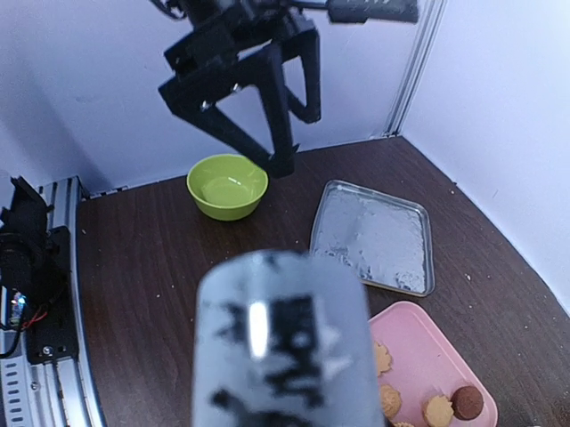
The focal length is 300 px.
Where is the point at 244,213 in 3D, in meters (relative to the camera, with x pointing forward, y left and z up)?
(0.409, 0.061, -0.004)

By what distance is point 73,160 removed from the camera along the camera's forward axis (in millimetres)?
417

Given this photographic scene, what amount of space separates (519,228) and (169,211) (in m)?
0.65

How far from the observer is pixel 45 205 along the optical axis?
0.26 metres

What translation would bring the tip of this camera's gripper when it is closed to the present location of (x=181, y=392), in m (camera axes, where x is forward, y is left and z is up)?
(0.166, 0.112, -0.132)

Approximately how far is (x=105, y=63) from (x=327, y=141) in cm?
48.5

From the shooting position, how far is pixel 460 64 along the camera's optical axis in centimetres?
52.1

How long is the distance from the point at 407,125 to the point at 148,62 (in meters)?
0.60

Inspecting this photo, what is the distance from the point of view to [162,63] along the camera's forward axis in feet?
1.28

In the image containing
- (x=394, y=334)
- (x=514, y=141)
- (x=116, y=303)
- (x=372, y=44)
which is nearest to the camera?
(x=116, y=303)

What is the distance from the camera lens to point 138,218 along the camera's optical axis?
404 mm

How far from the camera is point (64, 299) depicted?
0.29 m

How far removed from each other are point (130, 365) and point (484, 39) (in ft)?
2.56

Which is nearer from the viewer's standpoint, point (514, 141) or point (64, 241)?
point (64, 241)

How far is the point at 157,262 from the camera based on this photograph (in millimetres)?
360

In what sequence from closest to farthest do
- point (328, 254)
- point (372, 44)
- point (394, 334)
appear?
point (394, 334) < point (328, 254) < point (372, 44)

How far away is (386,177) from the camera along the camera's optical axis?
0.56 meters

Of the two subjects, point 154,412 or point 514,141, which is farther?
point 514,141

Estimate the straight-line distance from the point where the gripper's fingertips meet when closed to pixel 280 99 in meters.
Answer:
0.12

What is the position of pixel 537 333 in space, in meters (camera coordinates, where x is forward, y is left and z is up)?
(0.350, -0.407, -0.200)

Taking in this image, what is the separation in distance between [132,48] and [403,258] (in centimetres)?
50.1

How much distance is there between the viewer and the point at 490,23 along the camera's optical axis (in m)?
0.42

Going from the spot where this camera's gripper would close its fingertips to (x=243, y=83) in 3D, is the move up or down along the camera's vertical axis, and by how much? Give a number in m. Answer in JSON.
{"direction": "up", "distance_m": 0.117}

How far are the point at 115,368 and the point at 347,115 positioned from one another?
0.63m

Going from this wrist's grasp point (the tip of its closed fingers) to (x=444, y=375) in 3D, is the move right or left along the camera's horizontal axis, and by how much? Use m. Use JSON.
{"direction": "right", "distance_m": 0.189}

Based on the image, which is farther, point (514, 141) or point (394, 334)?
point (514, 141)

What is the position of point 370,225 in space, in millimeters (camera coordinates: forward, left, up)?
(457, -126, -22)
